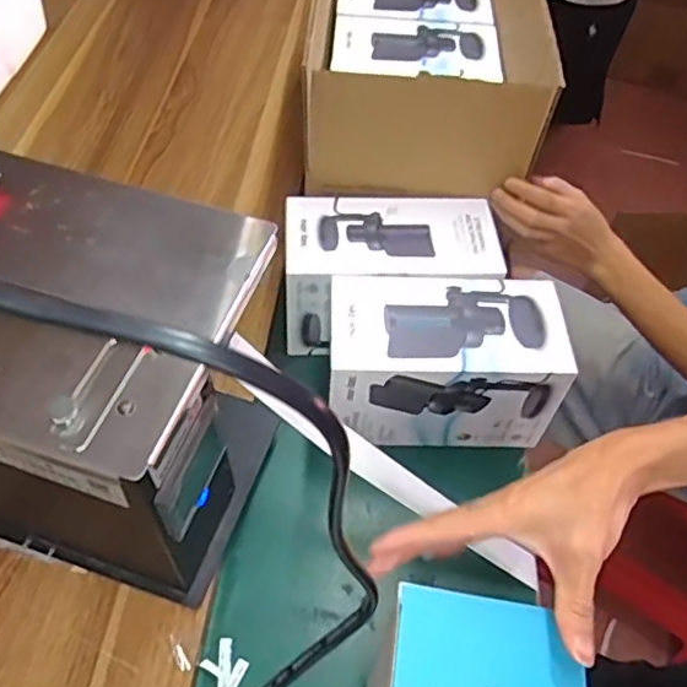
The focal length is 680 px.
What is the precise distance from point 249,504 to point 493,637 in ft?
1.10

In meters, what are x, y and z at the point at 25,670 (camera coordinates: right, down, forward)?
(-0.268, 0.274, 0.587)

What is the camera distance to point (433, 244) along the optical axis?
28.60 inches

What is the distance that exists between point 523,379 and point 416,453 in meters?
0.16

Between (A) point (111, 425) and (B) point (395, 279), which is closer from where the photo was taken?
(A) point (111, 425)

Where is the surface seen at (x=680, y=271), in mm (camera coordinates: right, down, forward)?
(800, -171, 1619)

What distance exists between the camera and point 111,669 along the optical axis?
1.939ft

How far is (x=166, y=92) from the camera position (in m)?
1.04

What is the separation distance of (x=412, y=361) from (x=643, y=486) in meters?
0.26

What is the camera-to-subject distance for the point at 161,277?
0.46 meters

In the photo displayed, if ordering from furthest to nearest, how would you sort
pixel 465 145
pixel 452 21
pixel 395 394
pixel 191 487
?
pixel 452 21 → pixel 465 145 → pixel 395 394 → pixel 191 487

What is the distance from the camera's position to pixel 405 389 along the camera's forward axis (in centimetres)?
65.6

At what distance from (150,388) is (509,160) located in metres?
0.50

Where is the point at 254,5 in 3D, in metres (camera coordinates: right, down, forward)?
(-0.152, -0.579, 1.146)

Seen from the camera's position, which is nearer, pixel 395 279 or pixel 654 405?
pixel 395 279

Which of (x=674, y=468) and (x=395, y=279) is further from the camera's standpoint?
(x=395, y=279)

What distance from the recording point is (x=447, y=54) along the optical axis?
0.91m

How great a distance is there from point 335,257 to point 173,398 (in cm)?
33.2

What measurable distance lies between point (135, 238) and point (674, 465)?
37.7cm

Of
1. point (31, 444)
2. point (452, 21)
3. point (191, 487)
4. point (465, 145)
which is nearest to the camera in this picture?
point (31, 444)

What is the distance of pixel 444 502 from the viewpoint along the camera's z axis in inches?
25.20

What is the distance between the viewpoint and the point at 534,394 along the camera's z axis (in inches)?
26.31

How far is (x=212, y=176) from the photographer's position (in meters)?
0.96
